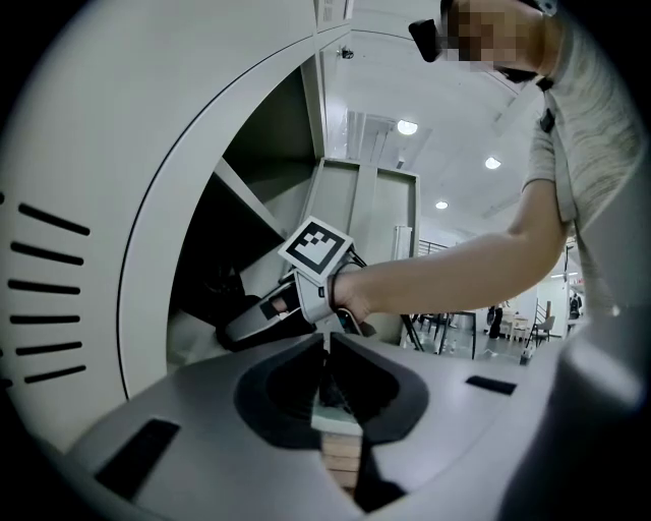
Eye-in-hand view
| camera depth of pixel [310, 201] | 13in |
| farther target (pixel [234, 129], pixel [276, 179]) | pixel [276, 179] |
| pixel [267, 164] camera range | 16in |
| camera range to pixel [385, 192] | 13in |
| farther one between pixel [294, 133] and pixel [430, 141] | pixel [430, 141] |
